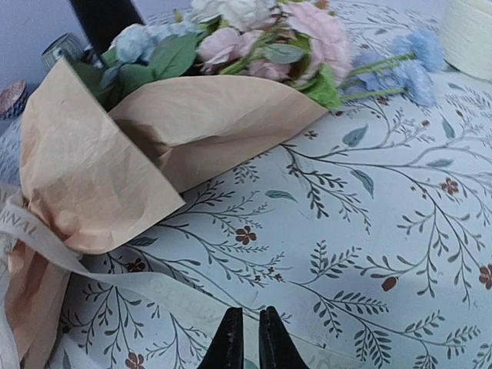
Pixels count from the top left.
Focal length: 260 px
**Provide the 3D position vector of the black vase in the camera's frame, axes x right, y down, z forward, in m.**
-0.206, -0.234, 0.284

